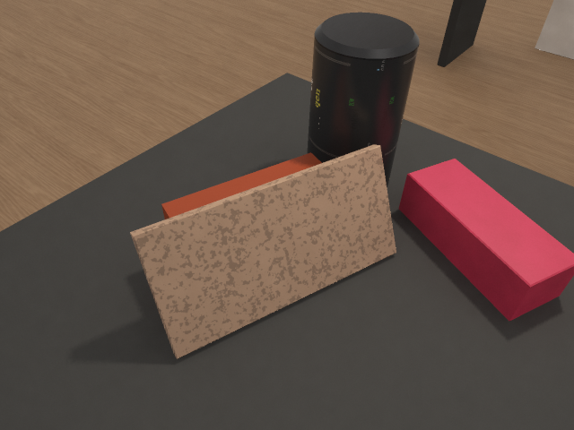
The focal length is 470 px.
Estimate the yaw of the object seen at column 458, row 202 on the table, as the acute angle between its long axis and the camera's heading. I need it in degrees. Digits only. 28
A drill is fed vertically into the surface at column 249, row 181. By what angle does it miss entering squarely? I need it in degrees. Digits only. 0
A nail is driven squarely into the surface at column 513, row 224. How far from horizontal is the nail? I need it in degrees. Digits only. 90
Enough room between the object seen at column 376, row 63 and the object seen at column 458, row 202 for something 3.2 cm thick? No.
